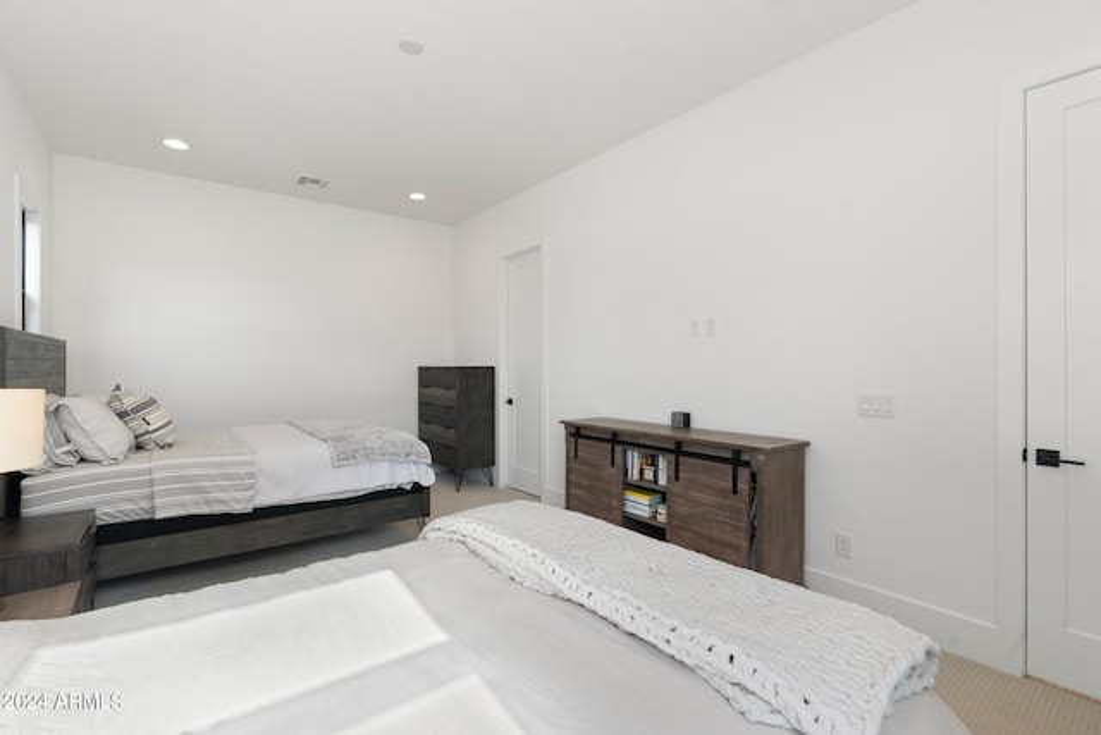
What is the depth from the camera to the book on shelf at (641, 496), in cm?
311.5
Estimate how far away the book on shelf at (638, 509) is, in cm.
311.1
